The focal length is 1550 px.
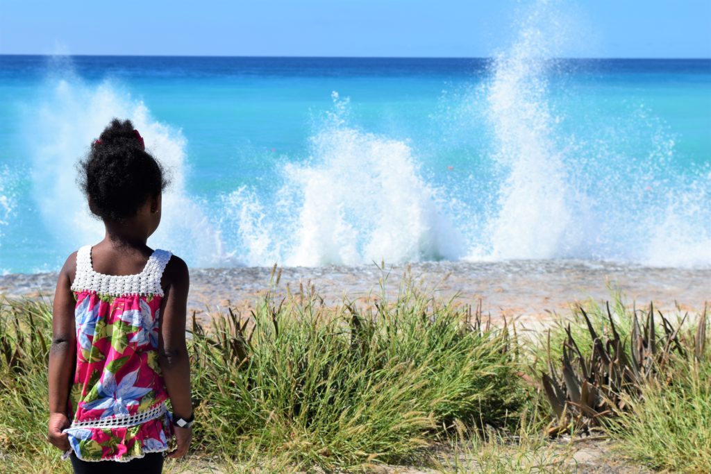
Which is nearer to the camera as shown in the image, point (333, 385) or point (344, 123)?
point (333, 385)

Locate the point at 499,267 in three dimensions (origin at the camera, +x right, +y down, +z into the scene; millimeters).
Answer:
(1730, 367, 18578)

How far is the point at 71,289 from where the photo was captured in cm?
411

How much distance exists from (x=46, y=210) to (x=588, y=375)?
2700 cm

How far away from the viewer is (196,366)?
6.84 meters

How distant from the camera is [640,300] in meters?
15.2

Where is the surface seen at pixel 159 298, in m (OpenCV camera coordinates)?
(-0.52, 0.16, 4.07)

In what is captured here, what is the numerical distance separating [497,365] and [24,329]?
239cm

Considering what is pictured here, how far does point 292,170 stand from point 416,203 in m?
23.3

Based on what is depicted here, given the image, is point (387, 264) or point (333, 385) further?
point (387, 264)

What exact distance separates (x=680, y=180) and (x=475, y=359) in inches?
1490

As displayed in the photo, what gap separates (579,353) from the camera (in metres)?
7.07

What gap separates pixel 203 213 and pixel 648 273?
13.2m

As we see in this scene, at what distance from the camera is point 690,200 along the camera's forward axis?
33562 millimetres

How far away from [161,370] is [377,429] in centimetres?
230

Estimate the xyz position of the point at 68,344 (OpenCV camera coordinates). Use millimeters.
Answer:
(-763, 286, 4113)

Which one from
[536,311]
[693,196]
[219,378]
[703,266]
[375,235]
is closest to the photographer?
[219,378]

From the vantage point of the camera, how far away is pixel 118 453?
160 inches

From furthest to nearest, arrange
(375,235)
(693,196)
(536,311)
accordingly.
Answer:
1. (693,196)
2. (375,235)
3. (536,311)

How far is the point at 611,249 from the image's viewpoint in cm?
2317

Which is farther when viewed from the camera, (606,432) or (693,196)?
(693,196)

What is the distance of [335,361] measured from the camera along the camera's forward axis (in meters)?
6.75

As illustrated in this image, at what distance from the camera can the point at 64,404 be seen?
4152 millimetres
